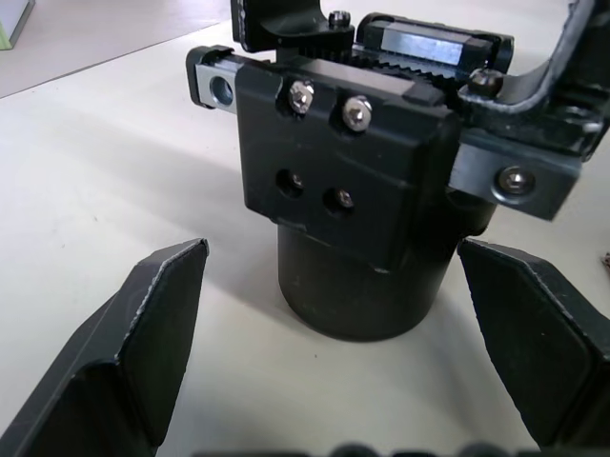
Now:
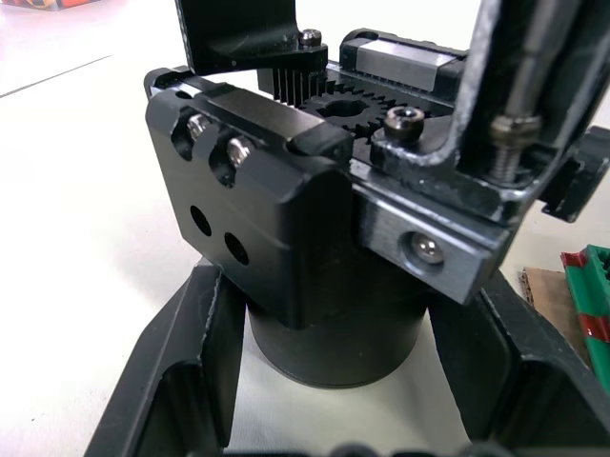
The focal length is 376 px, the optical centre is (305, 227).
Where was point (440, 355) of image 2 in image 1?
on the gripper
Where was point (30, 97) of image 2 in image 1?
[104, 77]
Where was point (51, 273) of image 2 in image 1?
[173, 239]
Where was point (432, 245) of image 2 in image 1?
moved
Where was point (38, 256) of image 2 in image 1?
[155, 223]
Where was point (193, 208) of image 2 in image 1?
on the gripper
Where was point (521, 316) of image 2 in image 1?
on the gripper
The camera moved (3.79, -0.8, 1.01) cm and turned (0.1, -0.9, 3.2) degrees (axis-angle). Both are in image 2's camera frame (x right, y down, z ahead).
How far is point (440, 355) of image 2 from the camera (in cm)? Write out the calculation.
In image 1: it moves with the camera, so can't triangulate
Depth by eye ≈ 8.1 cm
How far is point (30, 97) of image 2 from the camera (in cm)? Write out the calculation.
In image 1: (104, 77)
Lens distortion: small
Without the rotation = (104, 77) rotated by (-0.1, 0.9, -3.2) degrees = (104, 90)
Parallax in x = 104 − 30 = 74 px
Pixels from centre = 104 − 305 = -201 px
Depth = (focal length × move right − pixels from centre × move ahead) ÷ parallax = (376 × 3.79 − (-201) × 1.01) ÷ 74 = (1425.04 − (-203.01)) ÷ 74 = 1628.05 ÷ 74 = 22.0 cm
